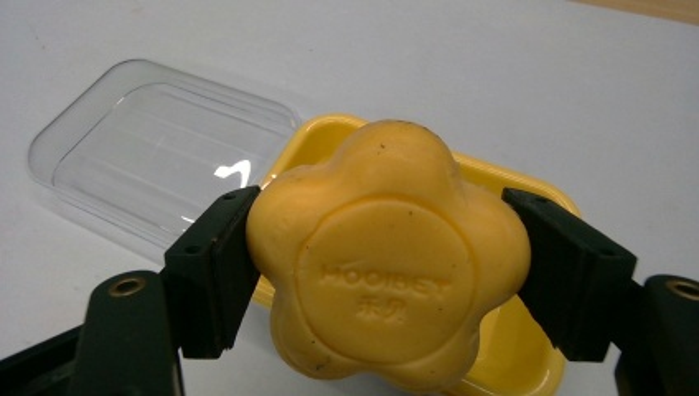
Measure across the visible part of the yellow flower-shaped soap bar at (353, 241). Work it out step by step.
Actual span ≈ 5.3 cm
Edges: (285, 174), (473, 358)
Apparent span = √((473 − 285)² + (358 − 174)²) = 263 px
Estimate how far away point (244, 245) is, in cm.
7.9
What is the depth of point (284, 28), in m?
0.259
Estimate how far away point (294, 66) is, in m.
0.240
